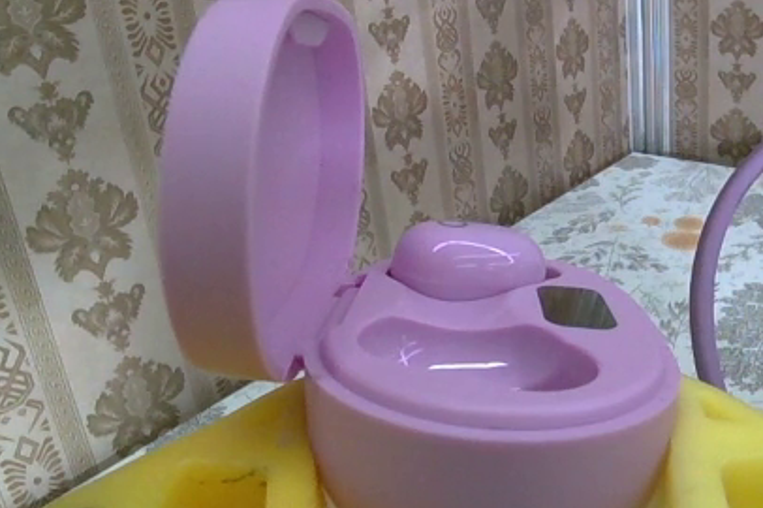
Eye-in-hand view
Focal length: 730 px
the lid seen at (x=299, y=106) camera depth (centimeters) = 9.4
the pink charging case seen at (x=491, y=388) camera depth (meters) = 0.064
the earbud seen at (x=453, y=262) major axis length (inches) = 0.8
